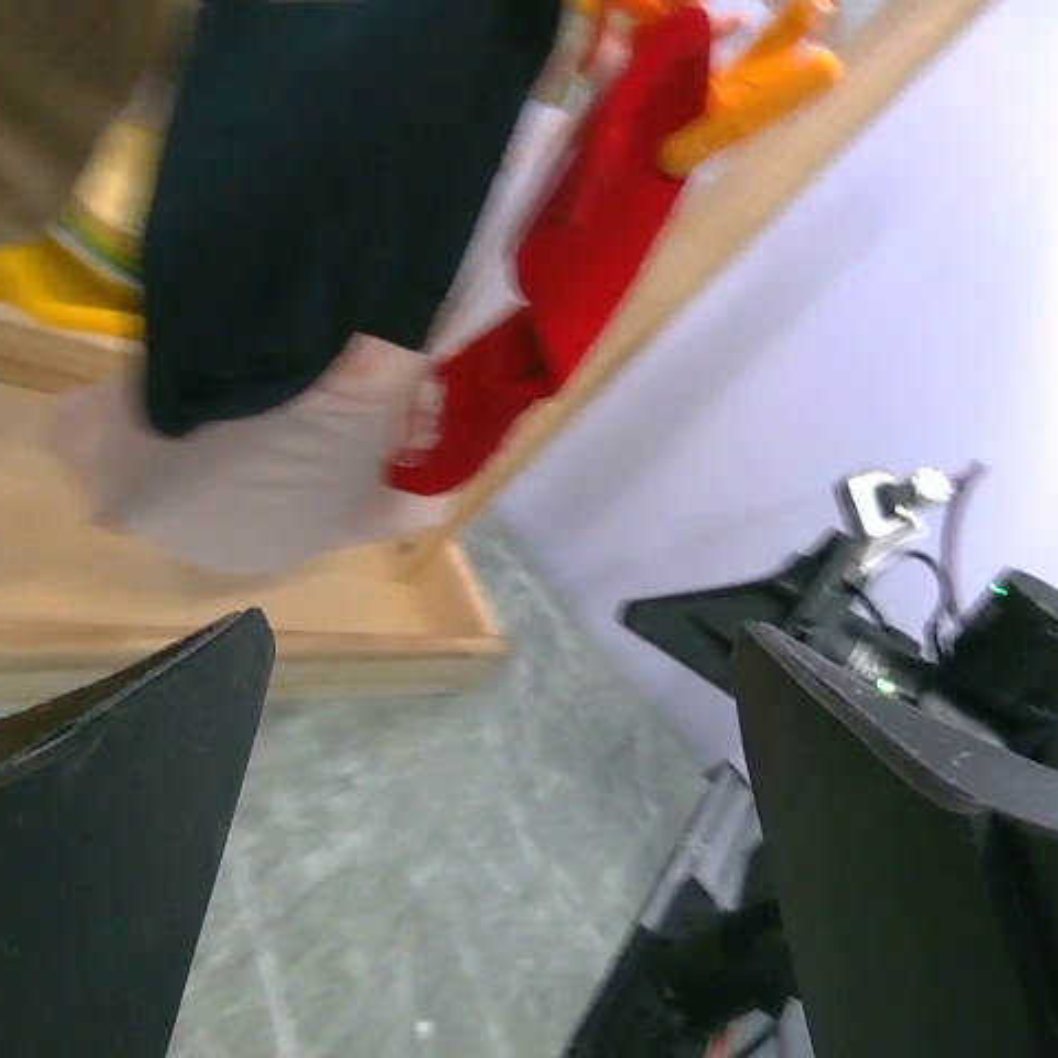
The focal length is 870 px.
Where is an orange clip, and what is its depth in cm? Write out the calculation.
Pixel: (781, 71)
Opposite edges: (729, 66), (779, 118)
Size in pixels = sqrt((779 - 729)^2 + (118 - 66)^2) = 72 px
Real size ≈ 2.3 cm
Distance = focal length * real size / size in pixels = 870 * 2.3 / 72 = 27.8 cm
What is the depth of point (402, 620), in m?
0.64
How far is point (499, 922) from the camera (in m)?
0.53
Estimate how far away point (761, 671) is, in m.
0.13
